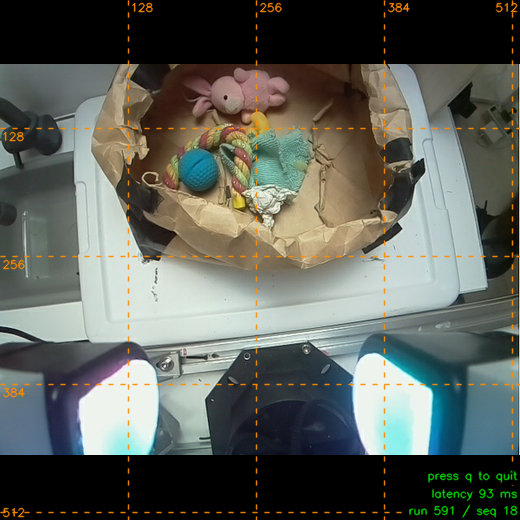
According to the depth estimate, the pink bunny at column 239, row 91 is 11.0 inches from the camera.
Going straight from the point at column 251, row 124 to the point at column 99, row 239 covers 8.5 inches.
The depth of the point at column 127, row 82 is 7.9 inches.
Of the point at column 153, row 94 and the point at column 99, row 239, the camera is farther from the point at column 99, row 239.
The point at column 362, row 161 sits 11.4 inches from the camera.
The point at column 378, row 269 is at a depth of 11.2 inches.
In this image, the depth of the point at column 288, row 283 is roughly 11.3 inches.
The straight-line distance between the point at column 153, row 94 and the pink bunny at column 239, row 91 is 3.9 inches.
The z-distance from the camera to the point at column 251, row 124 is 11.9 inches.
